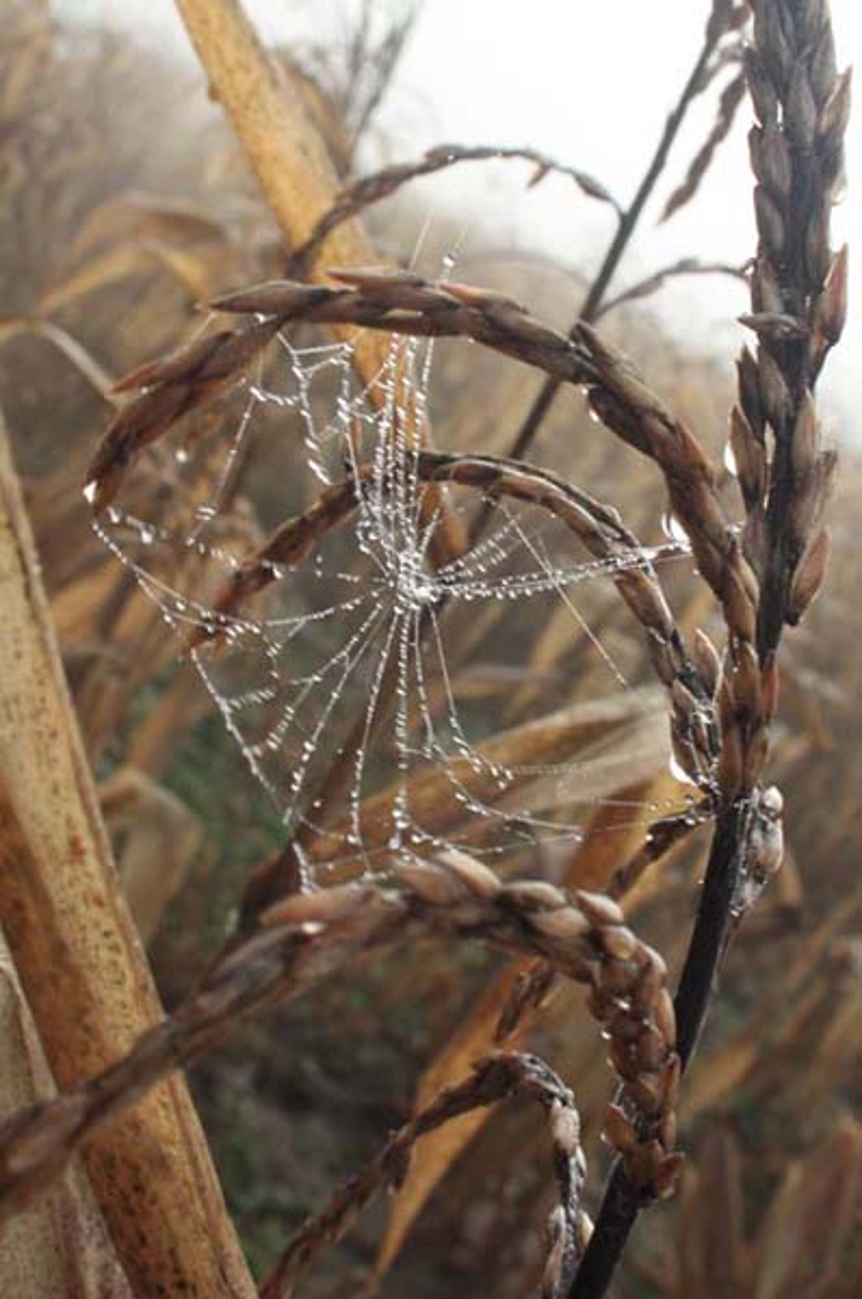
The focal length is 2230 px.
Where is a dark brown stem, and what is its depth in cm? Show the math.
Position in the image: (622, 241)
Endpoints: (518, 457), (717, 33)
Size in the image = sqrt((717 - 518)**2 + (457 - 33)**2) = 468 px
Real size ~ 9.0 cm
Distance = focal length * real size / size in the image = 2230 * 9.0 / 468 = 42.9 cm
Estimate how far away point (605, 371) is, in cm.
23.2
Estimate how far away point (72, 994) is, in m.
0.276
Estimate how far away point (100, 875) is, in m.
0.285
